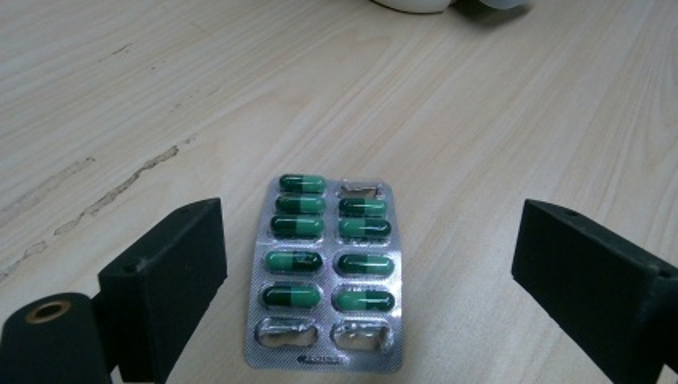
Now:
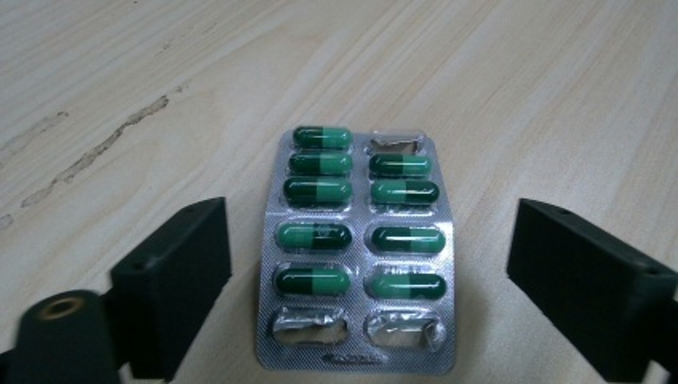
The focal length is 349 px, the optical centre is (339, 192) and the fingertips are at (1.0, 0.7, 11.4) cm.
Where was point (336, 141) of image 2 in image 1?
[313, 187]
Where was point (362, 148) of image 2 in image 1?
[334, 192]
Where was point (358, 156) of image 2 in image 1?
[331, 198]
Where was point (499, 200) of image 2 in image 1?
[442, 235]
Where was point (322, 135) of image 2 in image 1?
[302, 181]
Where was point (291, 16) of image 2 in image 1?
[281, 83]
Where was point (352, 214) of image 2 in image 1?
[323, 244]
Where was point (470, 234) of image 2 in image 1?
[419, 260]
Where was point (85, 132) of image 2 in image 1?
[109, 174]
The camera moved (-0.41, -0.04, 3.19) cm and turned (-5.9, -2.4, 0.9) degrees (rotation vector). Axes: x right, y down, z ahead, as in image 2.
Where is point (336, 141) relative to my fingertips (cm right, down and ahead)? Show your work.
In image 1: (313, 187)
Lens distortion: small
Without the rotation = (313, 187) rotated by (5.9, 2.4, -0.9) degrees = (327, 151)
Parallax in y = 151 - 141 = 10 px
Pixels from centre = 151 - 192 = -41 px
Depth = (focal length × move down - pixels from centre × move ahead) / parallax = (349 × (-0.04) - (-41) × 3.19) / 10 = (-13.96 - (-130.79)) / 10 = 116.83 / 10 = 11.7 cm
Right of the camera = (x - centre x) × depth / focal length = (336 - 339) × 11.7 / 349 = -0.1 cm
Down from the camera = (y - centre y) × depth / focal length = (141 - 192) × 11.7 / 349 = -1.7 cm
From the fingertips = (right, down, depth) - fingertips = (-0.1, -1.7, 11.7) - (1.0, 0.7, 11.4) = (-1.1, -2.4, 0.3) cm
If I closed now, would that point be between the fingertips? no
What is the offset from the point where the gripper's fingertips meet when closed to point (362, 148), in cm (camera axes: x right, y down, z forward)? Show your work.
In image 1: (334, 192)
Lens distortion: small
Without the rotation = (334, 192) rotated by (5.9, 2.4, -0.9) degrees = (348, 156)
Parallax in x = 348 - 362 = -14 px
Pixels from centre = 348 - 339 = 9 px
Depth = (focal length × move right - pixels from centre × move ahead) / parallax = (349 × (-0.41) - 9 × 3.19) / (-14) = (-143.09 - 28.71) / (-14) = -171.8 / (-14) = 12.3 cm
Right of the camera = (x - centre x) × depth / focal length = (362 - 339) × 12.3 / 349 = 0.8 cm
Down from the camera = (y - centre y) × depth / focal length = (148 - 192) × 12.3 / 349 = -1.6 cm
From the fingertips = (right, down, depth) - fingertips = (0.8, -1.6, 12.3) - (1.0, 0.7, 11.4) = (-0.2, -2.3, 0.9) cm
If I closed now, would that point be between the fingertips? no
